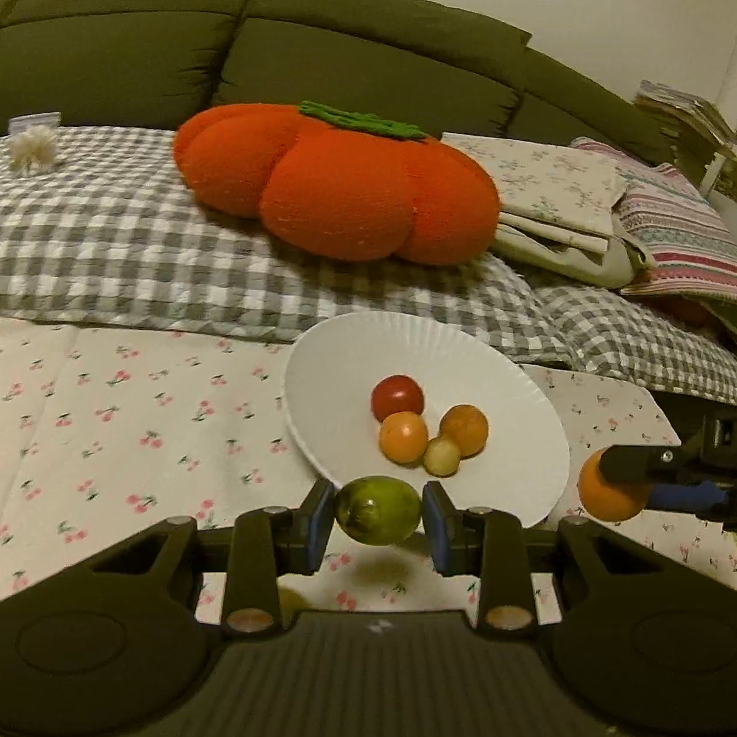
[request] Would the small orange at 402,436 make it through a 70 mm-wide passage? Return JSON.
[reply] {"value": true}
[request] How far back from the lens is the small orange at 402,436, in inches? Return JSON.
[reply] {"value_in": 11.1}
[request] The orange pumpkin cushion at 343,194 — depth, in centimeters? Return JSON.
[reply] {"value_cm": 32.1}
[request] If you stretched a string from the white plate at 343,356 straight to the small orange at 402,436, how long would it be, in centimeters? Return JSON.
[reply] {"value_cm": 8.3}
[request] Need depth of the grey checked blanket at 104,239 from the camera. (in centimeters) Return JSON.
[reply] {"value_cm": 30.4}
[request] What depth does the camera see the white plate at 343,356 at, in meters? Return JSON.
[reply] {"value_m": 0.328}
